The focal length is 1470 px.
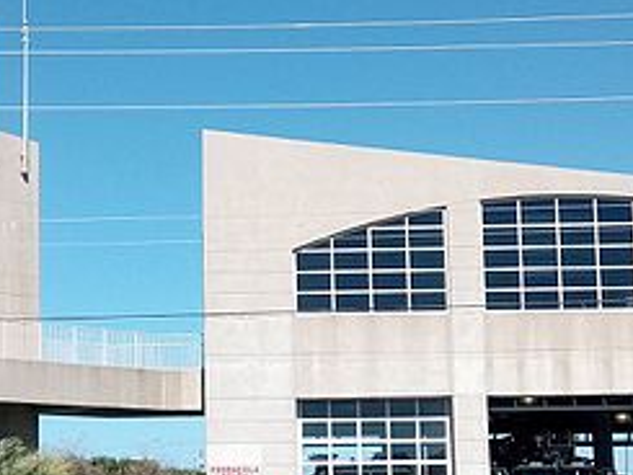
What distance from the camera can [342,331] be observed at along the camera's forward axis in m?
42.4

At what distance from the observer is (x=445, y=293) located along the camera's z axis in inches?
1684

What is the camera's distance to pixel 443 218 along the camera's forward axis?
1701 inches

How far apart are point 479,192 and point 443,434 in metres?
7.09

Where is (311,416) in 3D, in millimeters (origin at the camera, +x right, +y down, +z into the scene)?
(-163, 5211, 42580)

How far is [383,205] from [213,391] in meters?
7.31

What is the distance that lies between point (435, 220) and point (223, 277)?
20.9 feet

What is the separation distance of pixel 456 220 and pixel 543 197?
8.54 feet

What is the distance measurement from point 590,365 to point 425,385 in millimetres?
4713

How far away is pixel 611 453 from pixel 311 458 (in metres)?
14.6

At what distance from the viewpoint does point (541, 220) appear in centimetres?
4328

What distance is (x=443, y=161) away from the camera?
142ft

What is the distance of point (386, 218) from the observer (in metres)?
43.0

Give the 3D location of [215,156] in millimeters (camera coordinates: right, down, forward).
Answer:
(-2943, -2353, 42755)

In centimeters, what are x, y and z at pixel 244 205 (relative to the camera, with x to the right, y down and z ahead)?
(-212, -93, 4279)

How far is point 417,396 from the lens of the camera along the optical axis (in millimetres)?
42315

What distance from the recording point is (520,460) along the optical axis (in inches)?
1970

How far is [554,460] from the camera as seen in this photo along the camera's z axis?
49218 mm
